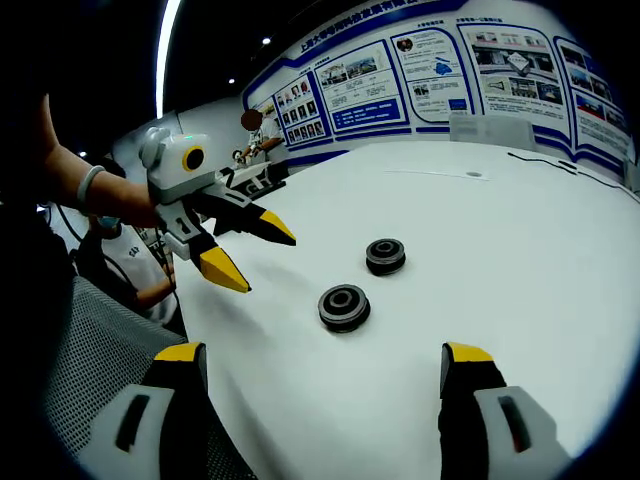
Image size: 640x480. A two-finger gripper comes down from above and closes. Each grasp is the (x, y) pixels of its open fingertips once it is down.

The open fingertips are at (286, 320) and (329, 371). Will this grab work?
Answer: No

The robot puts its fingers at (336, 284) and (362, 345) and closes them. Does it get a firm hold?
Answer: Yes

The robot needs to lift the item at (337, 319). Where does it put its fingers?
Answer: [[309, 322], [381, 300]]

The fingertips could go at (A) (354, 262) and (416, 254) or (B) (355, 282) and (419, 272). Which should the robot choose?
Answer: A

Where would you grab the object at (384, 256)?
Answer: [[357, 264], [414, 256]]

